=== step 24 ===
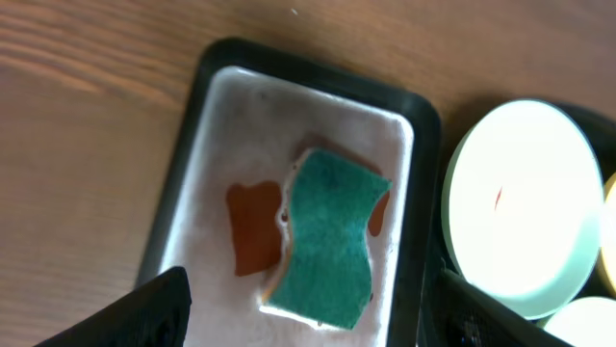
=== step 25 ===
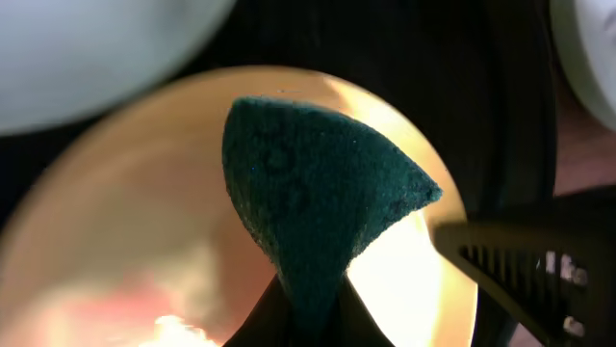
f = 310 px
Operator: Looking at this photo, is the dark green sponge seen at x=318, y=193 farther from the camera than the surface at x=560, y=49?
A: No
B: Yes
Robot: A
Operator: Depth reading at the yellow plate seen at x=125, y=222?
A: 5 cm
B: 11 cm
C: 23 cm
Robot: B
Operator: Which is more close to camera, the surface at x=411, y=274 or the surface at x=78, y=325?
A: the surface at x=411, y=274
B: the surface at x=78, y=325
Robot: B
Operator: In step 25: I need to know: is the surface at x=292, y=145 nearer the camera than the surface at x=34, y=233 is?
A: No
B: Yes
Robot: B
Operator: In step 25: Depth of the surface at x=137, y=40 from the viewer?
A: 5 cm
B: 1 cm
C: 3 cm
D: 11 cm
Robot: D
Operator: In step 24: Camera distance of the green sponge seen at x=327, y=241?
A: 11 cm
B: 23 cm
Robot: B
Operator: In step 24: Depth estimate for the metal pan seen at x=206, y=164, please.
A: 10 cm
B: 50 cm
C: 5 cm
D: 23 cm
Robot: D
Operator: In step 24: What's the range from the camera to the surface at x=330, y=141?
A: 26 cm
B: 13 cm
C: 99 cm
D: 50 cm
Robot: A
